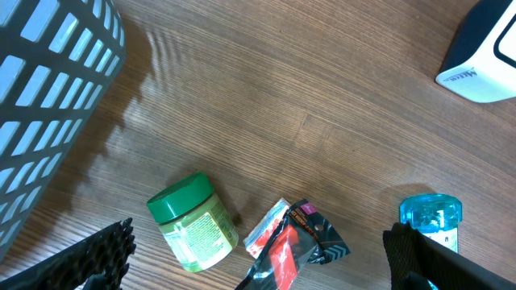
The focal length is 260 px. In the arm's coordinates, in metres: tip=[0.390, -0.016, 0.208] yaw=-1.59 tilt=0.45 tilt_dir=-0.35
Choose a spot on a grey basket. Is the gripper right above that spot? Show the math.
Grey basket: pixel (63, 44)
Spot straight below the gripper: (228, 167)
Offset right in the image ≈ -0.106 m
Offset up in the image ≈ 0.090 m
Image right, in the arm's axes = (cos(yaw), sin(yaw)) = (cos(-1.59), sin(-1.59)) = (-0.019, -1.000)
Image up, in the arm's axes = (-sin(yaw), cos(yaw)) = (1.000, -0.019)
Move = offset right × image right + offset up × image up = -0.106 × (-0.019, -1.000) + 0.090 × (1.000, -0.019) = (0.092, 0.104) m
New position = tip + move = (0.390, -0.016) + (0.092, 0.104) = (0.482, 0.088) m
Length of the move = √(0.092² + 0.104²) = 0.139 m
Lined up (within 0.02 m)? 0.139 ≥ 0.02, so no
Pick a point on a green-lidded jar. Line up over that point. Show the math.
Green-lidded jar: pixel (190, 214)
Spot straight below the gripper: (228, 167)
Offset right in the image ≈ -0.037 m
Offset up in the image ≈ -0.037 m
Image right, in the arm's axes = (cos(yaw), sin(yaw)) = (cos(-1.59), sin(-1.59)) = (-0.019, -1.000)
Image up, in the arm's axes = (-sin(yaw), cos(yaw)) = (1.000, -0.019)
Move = offset right × image right + offset up × image up = -0.037 × (-0.019, -1.000) + (-0.037) × (1.000, -0.019) = (-0.036, 0.038) m
New position = tip + move = (0.390, -0.016) + (-0.036, 0.038) = (0.354, 0.022) m
Length of the move = √((-0.036)² + 0.038²) = 0.052 m
Lined up already (within 0.02 m)? 0.052 ≥ 0.02, so no
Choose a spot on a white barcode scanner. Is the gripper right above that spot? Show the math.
White barcode scanner: pixel (477, 73)
Spot straight below the gripper: (228, 167)
Offset right in the image ≈ 0.284 m
Offset up in the image ≈ 0.114 m
Image right, in the arm's axes = (cos(yaw), sin(yaw)) = (cos(-1.59), sin(-1.59)) = (-0.019, -1.000)
Image up, in the arm's axes = (-sin(yaw), cos(yaw)) = (1.000, -0.019)
Move = offset right × image right + offset up × image up = 0.284 × (-0.019, -1.000) + 0.114 × (1.000, -0.019) = (0.109, -0.286) m
New position = tip + move = (0.390, -0.016) + (0.109, -0.286) = (0.499, -0.302) m
Length of the move = √(0.109² + (-0.286)²) = 0.306 m
Lined up (within 0.02 m)? 0.306 ≥ 0.02, so no
